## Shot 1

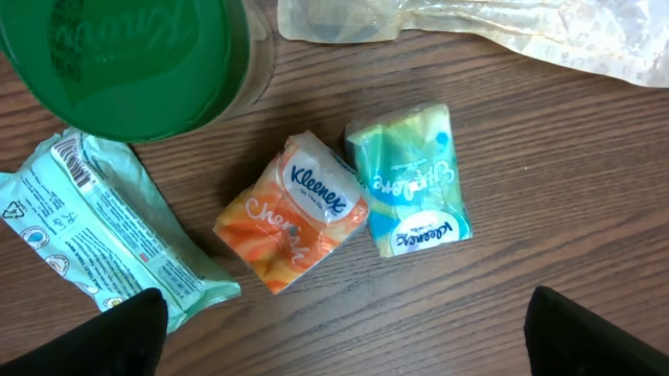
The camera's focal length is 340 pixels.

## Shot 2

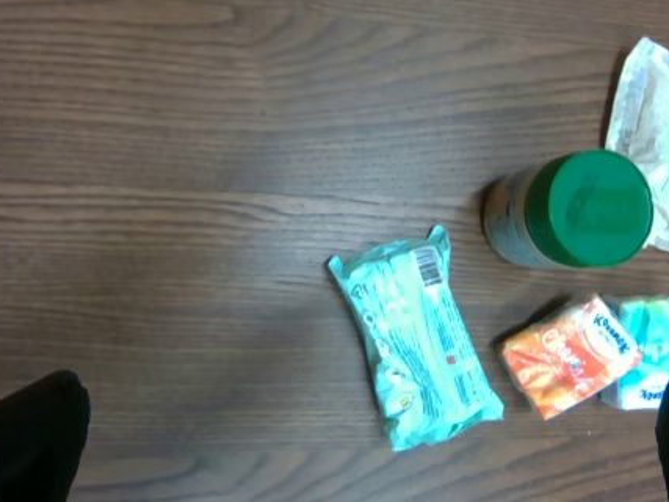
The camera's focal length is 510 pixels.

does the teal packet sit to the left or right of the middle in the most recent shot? right
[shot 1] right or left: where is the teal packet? left
